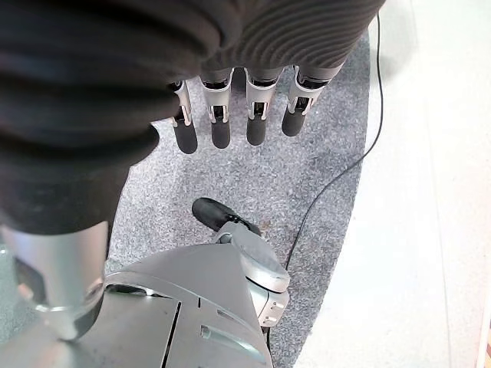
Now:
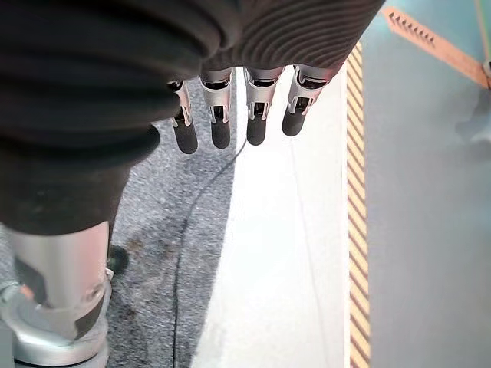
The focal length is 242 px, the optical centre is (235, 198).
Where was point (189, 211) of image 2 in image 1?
[313, 204]
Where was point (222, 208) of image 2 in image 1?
[346, 206]
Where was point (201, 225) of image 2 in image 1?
[323, 218]
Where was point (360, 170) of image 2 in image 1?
out of view
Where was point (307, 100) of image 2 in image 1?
on the gripper
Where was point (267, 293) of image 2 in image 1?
[387, 297]
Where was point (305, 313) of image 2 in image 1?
[431, 330]
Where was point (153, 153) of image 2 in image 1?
[286, 150]
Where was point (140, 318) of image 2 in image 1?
hidden
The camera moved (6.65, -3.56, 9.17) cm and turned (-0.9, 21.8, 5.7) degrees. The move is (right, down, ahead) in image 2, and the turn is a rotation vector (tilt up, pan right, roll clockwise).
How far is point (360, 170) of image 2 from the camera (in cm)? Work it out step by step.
Same point in image 1: out of view, so can't triangulate
Estimated depth: about 90.4 cm
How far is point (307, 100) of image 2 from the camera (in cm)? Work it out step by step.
Same point in image 1: it moves with the camera, so can't triangulate
Estimated depth: about 14.0 cm
